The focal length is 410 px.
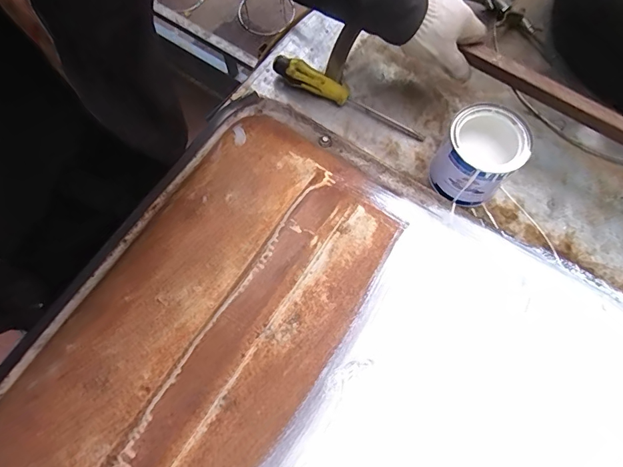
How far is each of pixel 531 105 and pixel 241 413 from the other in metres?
0.541

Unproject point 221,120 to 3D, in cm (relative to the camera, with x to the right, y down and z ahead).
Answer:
(-12.1, -15.3, 55.2)

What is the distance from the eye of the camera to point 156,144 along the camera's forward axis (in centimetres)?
41.7

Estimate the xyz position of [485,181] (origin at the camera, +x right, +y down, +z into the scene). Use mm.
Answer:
(197, -60, 469)

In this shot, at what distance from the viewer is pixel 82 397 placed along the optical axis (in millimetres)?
390

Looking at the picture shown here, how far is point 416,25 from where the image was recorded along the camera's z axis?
1.498 ft

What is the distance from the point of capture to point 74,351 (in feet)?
1.339

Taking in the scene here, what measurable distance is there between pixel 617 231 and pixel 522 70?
0.236 meters

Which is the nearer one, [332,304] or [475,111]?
[332,304]

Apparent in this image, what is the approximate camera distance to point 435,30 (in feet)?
1.549

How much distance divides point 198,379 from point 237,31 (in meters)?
2.444

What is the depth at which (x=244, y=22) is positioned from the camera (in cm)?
239.5

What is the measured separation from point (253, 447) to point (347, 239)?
0.219 metres

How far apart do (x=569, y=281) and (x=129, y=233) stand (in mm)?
533

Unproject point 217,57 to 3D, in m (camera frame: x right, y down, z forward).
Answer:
(-0.336, -0.627, 1.451)

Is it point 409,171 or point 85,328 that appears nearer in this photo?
point 85,328

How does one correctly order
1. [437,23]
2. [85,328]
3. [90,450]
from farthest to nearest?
[437,23], [85,328], [90,450]

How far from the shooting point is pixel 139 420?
38.0 cm

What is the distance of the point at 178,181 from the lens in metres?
0.523

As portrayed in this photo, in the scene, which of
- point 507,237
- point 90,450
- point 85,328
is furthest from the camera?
point 507,237

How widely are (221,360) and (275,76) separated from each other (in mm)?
397

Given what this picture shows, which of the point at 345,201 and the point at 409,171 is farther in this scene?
the point at 409,171

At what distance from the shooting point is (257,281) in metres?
0.421
